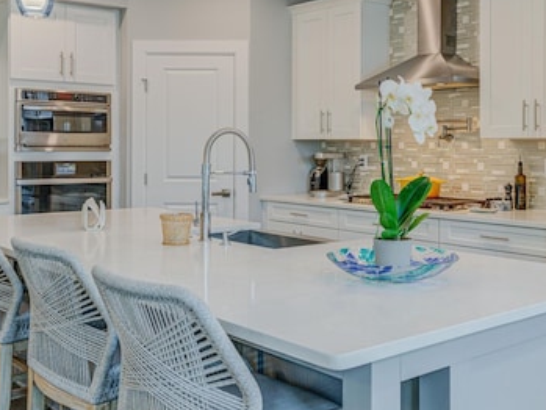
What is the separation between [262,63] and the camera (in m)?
5.50

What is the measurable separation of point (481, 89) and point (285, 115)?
186 cm

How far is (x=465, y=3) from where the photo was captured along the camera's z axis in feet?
15.5

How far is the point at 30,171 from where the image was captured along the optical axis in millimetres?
5230

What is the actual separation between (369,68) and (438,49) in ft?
2.14

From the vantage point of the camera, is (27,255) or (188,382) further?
(27,255)

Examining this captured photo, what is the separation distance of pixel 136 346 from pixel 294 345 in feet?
1.30

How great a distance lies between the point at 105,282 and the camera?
5.09 feet

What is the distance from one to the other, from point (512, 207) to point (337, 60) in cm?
180

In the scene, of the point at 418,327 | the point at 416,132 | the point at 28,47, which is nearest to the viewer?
the point at 418,327

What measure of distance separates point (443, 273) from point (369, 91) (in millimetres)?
3188

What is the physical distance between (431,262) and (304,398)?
0.56m

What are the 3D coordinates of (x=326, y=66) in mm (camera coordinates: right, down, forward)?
(418, -1086, 5381)

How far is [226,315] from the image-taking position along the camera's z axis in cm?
162

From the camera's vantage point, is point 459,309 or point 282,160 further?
point 282,160

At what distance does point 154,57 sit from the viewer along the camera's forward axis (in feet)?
18.0

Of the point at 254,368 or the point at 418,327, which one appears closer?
the point at 418,327

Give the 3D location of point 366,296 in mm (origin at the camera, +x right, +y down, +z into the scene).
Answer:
(243, 235, 1792)

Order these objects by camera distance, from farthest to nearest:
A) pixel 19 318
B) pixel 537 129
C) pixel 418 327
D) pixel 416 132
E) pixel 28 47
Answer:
1. pixel 28 47
2. pixel 537 129
3. pixel 19 318
4. pixel 416 132
5. pixel 418 327

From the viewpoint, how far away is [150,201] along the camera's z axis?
5553 mm

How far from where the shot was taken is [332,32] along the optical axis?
5311 millimetres

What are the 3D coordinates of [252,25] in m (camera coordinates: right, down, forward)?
(-0.16, -1.41, 5.42)

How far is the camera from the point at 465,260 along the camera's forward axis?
7.76ft
